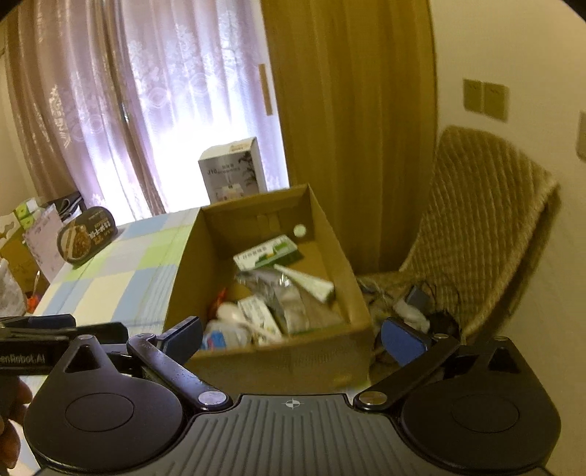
Pixel (142, 183) and pixel (336, 255) differ in depth, and the closer of them is pixel (336, 255).
The distance of pixel (62, 197) from pixel (336, 255) is about 193 cm.
Going straight from pixel (376, 265) to pixel (142, 183) covers 141 cm.
